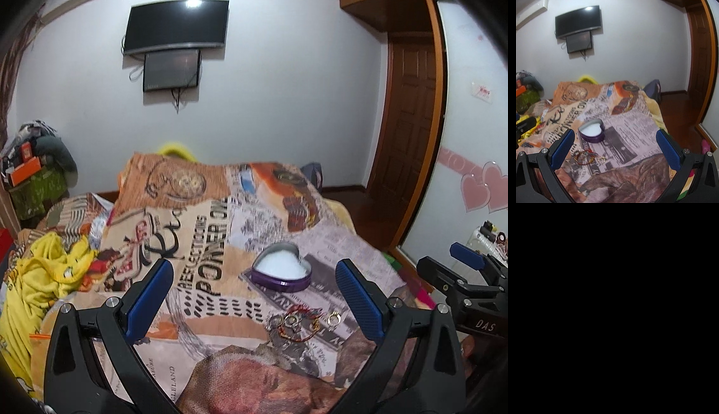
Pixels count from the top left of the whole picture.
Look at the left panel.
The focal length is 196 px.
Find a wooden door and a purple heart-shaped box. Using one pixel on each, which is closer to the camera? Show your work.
Wooden door: pixel (406, 121), depth ~ 136.3 cm
Purple heart-shaped box: pixel (282, 270), depth ~ 31.8 cm
Depths: 31.8 < 136.3
Answer: purple heart-shaped box
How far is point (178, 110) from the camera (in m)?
1.209
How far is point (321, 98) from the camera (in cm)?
147.0
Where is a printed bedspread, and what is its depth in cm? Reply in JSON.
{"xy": [203, 229], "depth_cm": 41.1}
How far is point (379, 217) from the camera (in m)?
1.686
